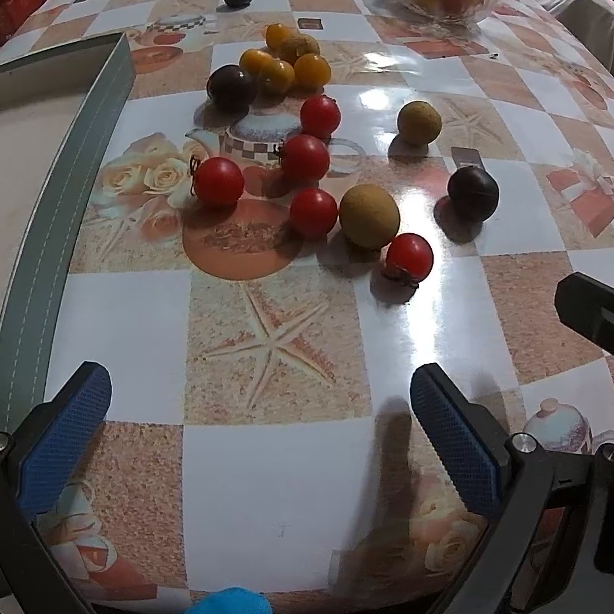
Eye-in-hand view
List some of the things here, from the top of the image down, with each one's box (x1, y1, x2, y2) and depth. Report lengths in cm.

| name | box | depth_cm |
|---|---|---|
| black round fruit | [206, 65, 257, 113] | 17.8 |
| red cherry tomato | [300, 95, 341, 140] | 17.0 |
| brown round fruit | [397, 100, 442, 146] | 16.5 |
| red cherry tomato | [281, 134, 330, 182] | 15.5 |
| red cherry tomato | [193, 157, 244, 207] | 15.0 |
| black round fruit | [448, 165, 499, 222] | 14.4 |
| brown round fruit | [339, 184, 400, 250] | 13.6 |
| red cherry tomato | [289, 187, 338, 239] | 14.3 |
| red cherry tomato | [384, 233, 434, 284] | 13.2 |

